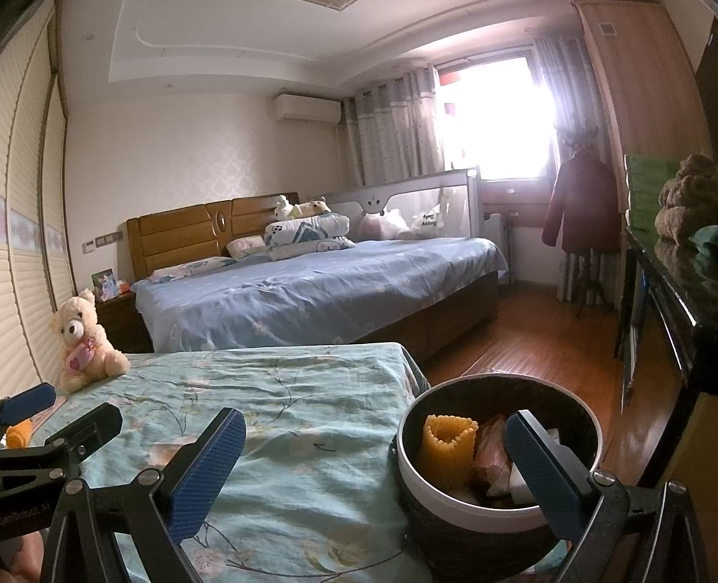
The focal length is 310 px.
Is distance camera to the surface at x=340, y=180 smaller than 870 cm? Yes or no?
yes
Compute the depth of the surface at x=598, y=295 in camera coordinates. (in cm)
The depth is 184.1 cm.
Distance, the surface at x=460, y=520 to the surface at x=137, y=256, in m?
I get 2.747 m.
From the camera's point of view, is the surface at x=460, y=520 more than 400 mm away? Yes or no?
no
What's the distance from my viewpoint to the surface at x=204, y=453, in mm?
About 76 mm.
